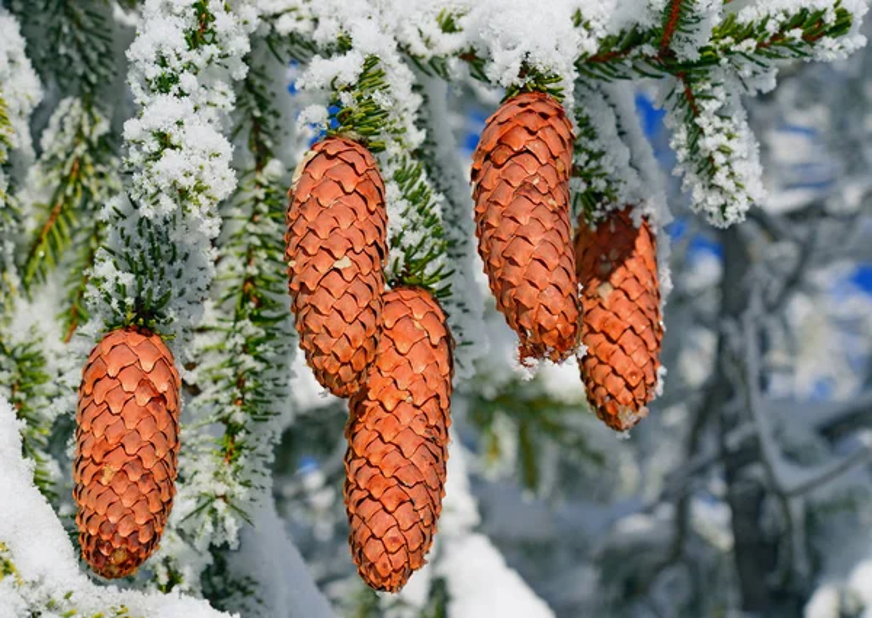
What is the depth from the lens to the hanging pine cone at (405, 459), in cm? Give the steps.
Edges: (407, 287), (388, 591)
Physical span parallel to the image plane: about 13.4 cm
Apparent span = sqrt((407 - 388)^2 + (591 - 287)^2) = 305 px
Focal length: about 2600 px
Distance from the camera = focal length * physical span / apparent span = 2600 * 13.4 / 305 = 114.2 cm
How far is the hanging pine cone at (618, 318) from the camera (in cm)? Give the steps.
Edges: (616, 210), (624, 431)
Physical span parallel to the image plane: about 10.3 cm
Apparent span = sqrt((624 - 616)^2 + (431 - 210)^2) = 221 px
Distance from the camera = focal length * physical span / apparent span = 2600 * 10.3 / 221 = 121.2 cm
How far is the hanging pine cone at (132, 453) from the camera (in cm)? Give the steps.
Edges: (132, 326), (120, 578)
Physical span parallel to the image plane: about 10.9 cm
Apparent span = sqrt((132 - 120)^2 + (578 - 326)^2) = 252 px
Distance from the camera = focal length * physical span / apparent span = 2600 * 10.9 / 252 = 112.5 cm
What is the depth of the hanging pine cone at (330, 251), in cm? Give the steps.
Edges: (335, 136), (335, 396)
Physical span parallel to the image plane: about 11.2 cm
Apparent span = 396 - 136 = 260 px
Distance from the camera = focal length * physical span / apparent span = 2600 * 11.2 / 260 = 112.0 cm
